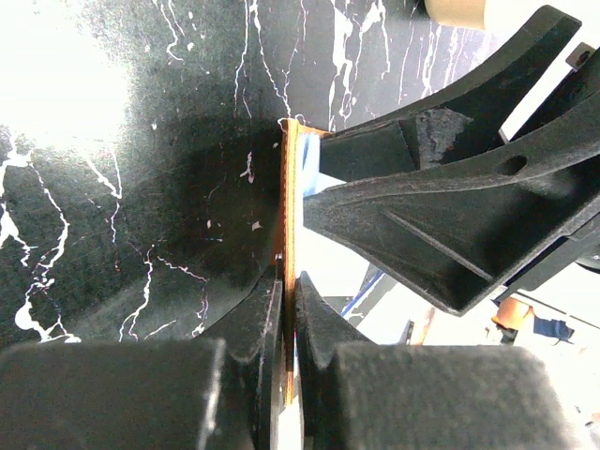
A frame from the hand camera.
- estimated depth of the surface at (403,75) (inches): 10.4
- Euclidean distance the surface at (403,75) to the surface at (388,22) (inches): 2.1
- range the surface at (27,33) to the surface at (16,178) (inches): 1.4
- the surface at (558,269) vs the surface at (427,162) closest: surface at (558,269)
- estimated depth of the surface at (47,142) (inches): 3.9
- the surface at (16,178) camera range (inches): 3.8
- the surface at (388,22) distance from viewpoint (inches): 8.6
